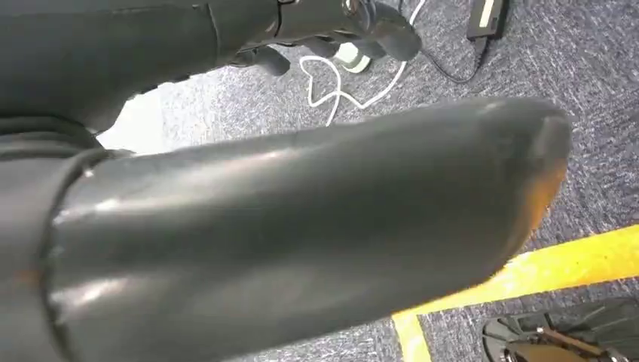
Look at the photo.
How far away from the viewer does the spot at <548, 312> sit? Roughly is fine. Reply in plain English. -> Estimated at 0.48 m.
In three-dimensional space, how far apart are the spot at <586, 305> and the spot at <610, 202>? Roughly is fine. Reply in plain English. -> Roughly 0.15 m in a straight line.
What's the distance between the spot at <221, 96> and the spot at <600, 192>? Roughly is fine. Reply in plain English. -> The distance is about 1.24 m.
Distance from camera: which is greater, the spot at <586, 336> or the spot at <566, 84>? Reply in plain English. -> I'd go with the spot at <566, 84>.
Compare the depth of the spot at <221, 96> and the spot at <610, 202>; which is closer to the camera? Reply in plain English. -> Looks like the spot at <610, 202>.
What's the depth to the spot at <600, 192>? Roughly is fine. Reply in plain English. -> It's roughly 0.45 m from the lens.
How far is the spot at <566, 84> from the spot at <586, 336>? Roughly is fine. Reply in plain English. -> It's about 0.36 m.
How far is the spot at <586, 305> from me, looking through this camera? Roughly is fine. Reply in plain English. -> Looks like 0.45 m.
